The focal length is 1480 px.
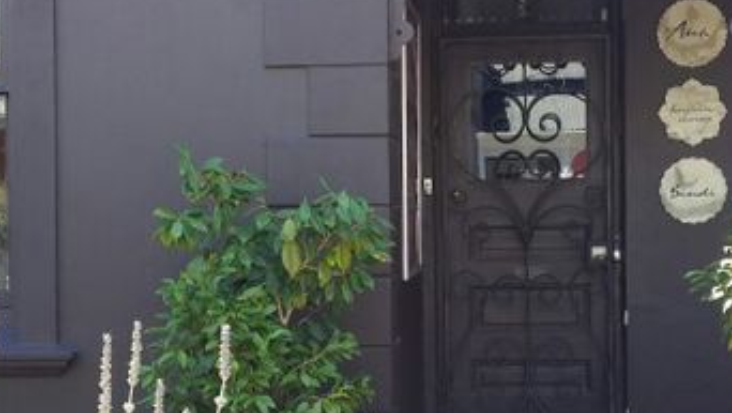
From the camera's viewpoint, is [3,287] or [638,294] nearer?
[3,287]

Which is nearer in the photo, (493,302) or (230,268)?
(230,268)

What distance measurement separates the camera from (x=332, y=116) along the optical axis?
5.83 metres

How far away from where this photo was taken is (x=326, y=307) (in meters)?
5.66

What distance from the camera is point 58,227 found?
5970 millimetres

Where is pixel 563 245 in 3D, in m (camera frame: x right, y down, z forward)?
(1.04, 0.20, 7.77)

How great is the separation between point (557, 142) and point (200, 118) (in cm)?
247

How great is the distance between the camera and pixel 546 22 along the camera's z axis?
7693 millimetres

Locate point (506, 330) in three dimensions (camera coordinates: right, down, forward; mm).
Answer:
(740, 656, 7809)

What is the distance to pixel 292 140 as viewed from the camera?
585cm

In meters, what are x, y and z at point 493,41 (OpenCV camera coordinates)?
(0.66, -0.85, 7.72)

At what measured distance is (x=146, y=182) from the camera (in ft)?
19.5

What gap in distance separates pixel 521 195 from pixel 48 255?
277 centimetres

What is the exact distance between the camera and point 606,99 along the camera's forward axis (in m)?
7.67

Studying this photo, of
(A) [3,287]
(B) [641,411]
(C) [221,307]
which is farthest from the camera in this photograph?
(B) [641,411]

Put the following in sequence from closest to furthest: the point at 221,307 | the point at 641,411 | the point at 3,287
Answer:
the point at 221,307, the point at 3,287, the point at 641,411

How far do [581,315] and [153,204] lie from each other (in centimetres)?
276

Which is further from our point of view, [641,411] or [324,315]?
[641,411]

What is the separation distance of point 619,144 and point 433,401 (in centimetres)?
164

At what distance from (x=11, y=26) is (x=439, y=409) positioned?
3083 mm

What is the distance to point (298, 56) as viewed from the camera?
5.85 m

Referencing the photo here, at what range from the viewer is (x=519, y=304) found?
25.6 feet

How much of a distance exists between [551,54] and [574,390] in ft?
5.78
